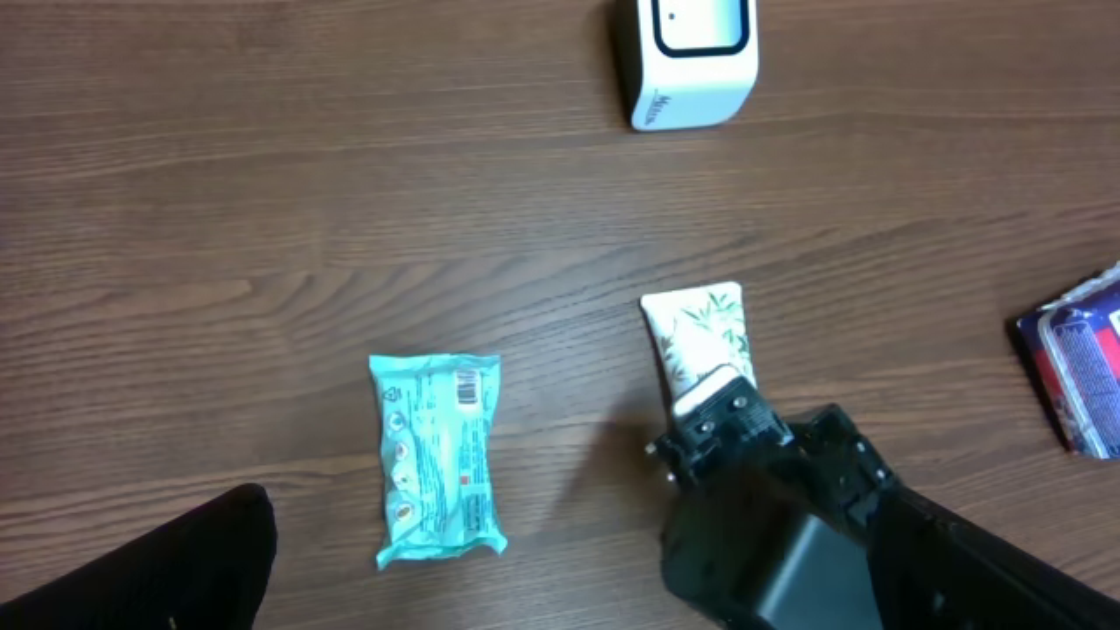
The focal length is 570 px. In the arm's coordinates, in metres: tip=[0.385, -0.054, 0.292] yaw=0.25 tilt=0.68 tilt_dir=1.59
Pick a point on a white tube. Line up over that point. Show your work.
White tube: at (693, 315)
Where the gripper would land: (481, 457)
Error right in the image ≈ 0.152 m
Error up in the image ≈ 0.102 m
Image right, in the arm's axes = (cos(yaw), sin(yaw)) = (cos(0.25), sin(0.25)) = (0.969, 0.247)
Image up, in the arm's axes = (-sin(yaw), cos(yaw)) = (-0.247, 0.969)
Move = error right × image right + error up × image up = 0.152 × (0.969, 0.247) + 0.102 × (-0.247, 0.969) = (0.122, 0.136) m
Goal = tip + move = (0.385, -0.054) + (0.122, 0.136) = (0.507, 0.082) m
Distance to move = √(0.122² + 0.136²) = 0.183 m
Already lined up (within 0.02 m)? 0.183 ≥ 0.02, so no
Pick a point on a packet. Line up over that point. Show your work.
Packet: at (438, 391)
Where the gripper would land: (481, 457)
Error right in the image ≈ -0.029 m
Error up in the image ≈ 0.041 m
Image right, in the arm's axes = (cos(yaw), sin(yaw)) = (cos(0.25), sin(0.25)) = (0.969, 0.247)
Image up, in the arm's axes = (-sin(yaw), cos(yaw)) = (-0.247, 0.969)
Move = error right × image right + error up × image up = -0.029 × (0.969, 0.247) + 0.041 × (-0.247, 0.969) = (-0.038, 0.033) m
Goal = tip + move = (0.385, -0.054) + (-0.038, 0.033) = (0.347, -0.021) m
Distance to move = √((-0.038)² + 0.033²) = 0.050 m
Already lined up (within 0.02 m)? 0.050 ≥ 0.02, so no
